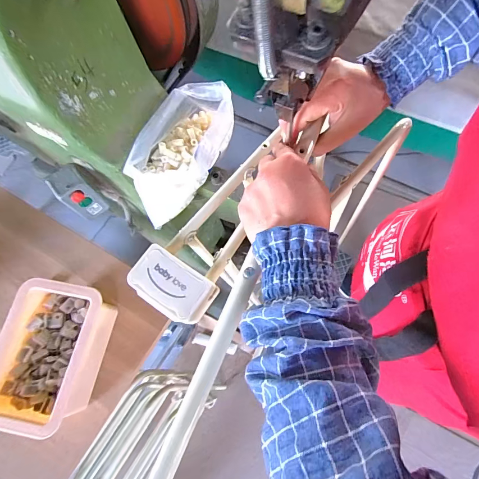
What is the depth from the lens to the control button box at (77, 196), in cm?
53.0
